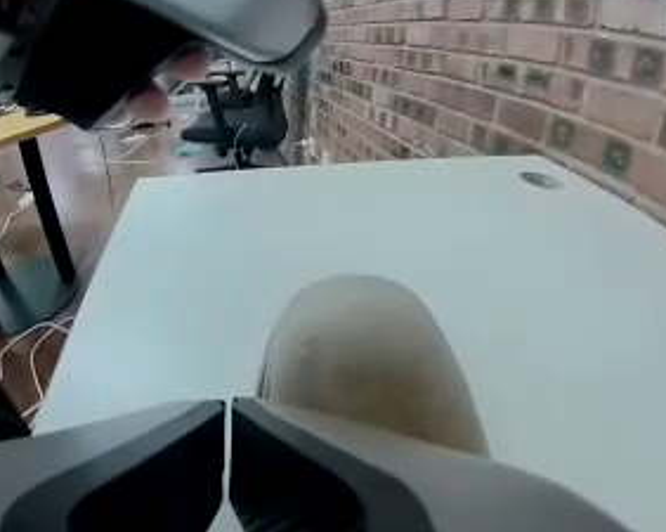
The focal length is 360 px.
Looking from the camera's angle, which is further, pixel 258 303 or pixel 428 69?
pixel 428 69

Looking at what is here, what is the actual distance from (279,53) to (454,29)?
2.554 feet

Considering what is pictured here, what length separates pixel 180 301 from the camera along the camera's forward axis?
0.728 ft

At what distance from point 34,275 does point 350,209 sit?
5.541 ft

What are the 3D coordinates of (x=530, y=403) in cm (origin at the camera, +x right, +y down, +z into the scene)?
(10.9, 7.4, 19.1)

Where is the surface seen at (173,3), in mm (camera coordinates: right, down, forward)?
(-31, -56, 59)

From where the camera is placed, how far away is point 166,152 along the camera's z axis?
2.752 metres

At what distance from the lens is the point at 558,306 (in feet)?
0.846

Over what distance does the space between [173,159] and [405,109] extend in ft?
7.543

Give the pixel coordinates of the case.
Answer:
(379,365)

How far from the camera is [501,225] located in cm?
34.8

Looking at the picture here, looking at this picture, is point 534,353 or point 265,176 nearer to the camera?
point 534,353

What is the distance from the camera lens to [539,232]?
1.125 feet

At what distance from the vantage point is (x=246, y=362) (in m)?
0.191

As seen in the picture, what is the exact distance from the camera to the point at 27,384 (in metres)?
0.913

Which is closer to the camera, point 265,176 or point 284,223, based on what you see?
point 284,223

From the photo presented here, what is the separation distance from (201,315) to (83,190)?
101.24 inches

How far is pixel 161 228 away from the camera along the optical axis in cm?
29.3
